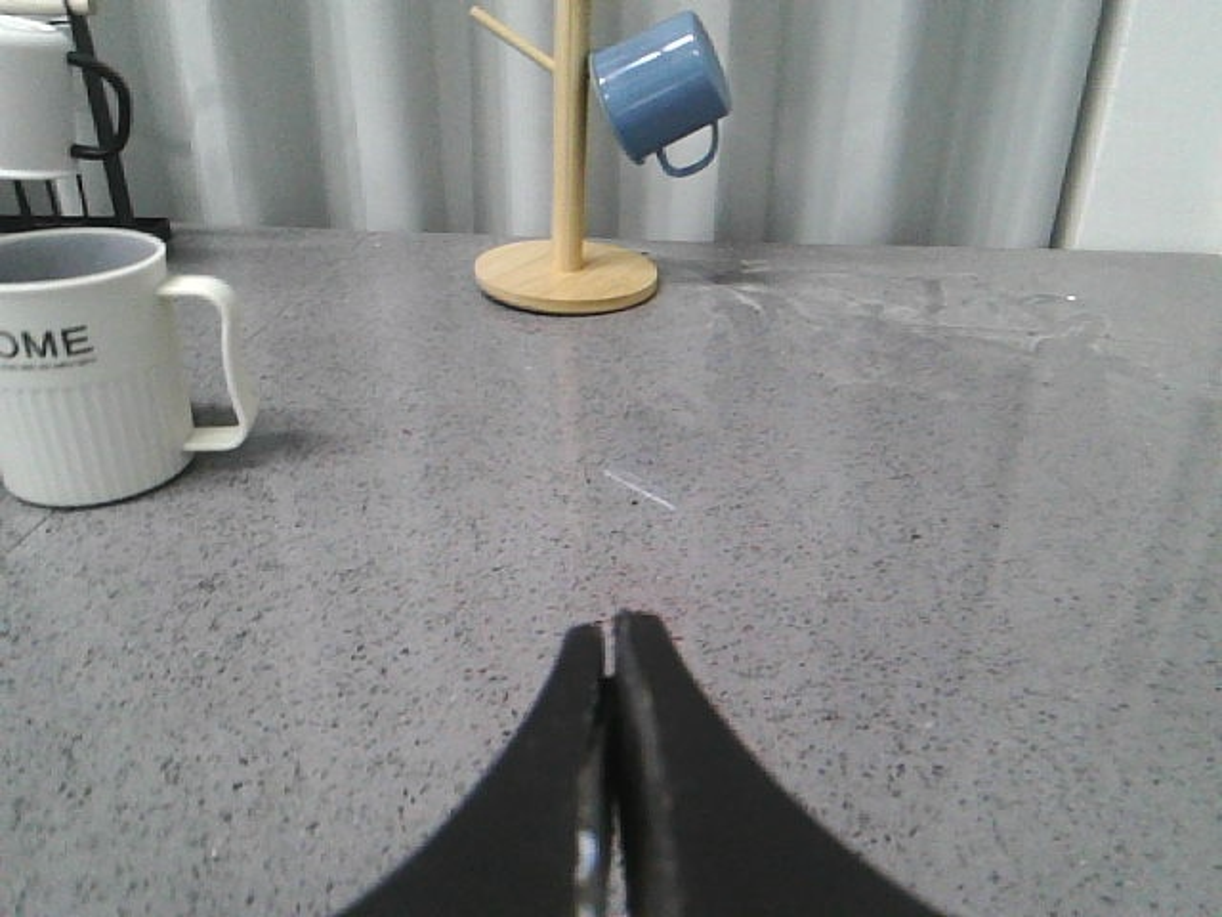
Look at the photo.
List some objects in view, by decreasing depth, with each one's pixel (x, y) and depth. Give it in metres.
1. black metal rack: [39, 207], 0.736 m
2. wooden mug tree: [562, 274], 0.639 m
3. white cup: [37, 58], 0.559 m
4. blue mug: [657, 86], 0.558 m
5. white mug: [94, 404], 0.369 m

